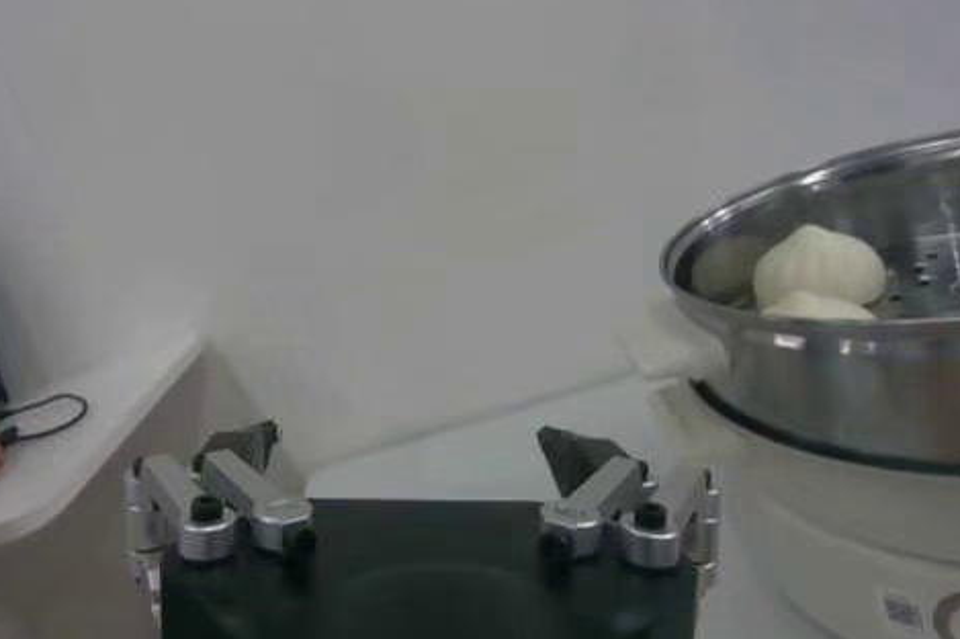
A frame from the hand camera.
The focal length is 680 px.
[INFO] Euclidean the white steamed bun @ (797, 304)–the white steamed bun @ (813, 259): 8 centimeters
